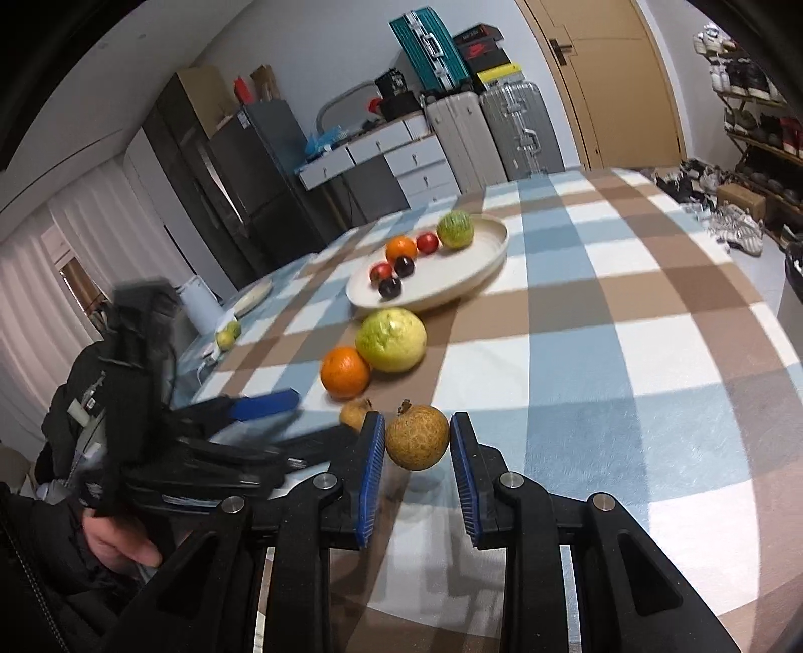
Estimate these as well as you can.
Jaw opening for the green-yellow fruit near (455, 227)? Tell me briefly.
Best guess: 4.4cm.

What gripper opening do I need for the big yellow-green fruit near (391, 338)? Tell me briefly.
Best guess: 5.3cm.

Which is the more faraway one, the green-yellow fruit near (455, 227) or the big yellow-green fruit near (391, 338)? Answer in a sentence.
The green-yellow fruit sits farther back.

